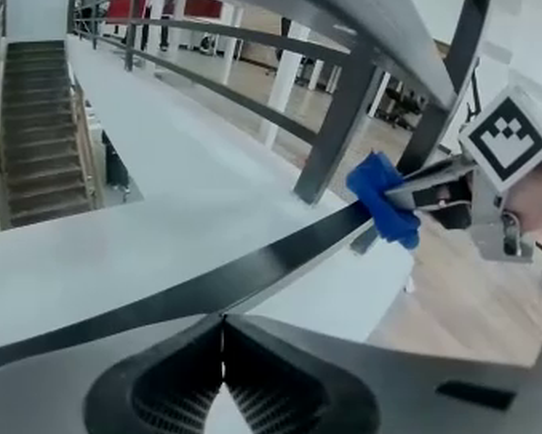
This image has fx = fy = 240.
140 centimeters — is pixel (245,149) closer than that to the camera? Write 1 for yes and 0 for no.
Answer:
1
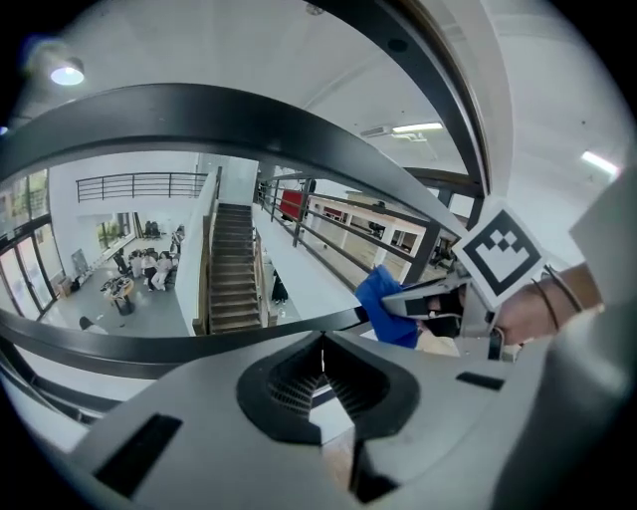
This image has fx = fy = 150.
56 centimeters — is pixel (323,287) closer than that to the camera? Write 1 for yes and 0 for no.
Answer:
0
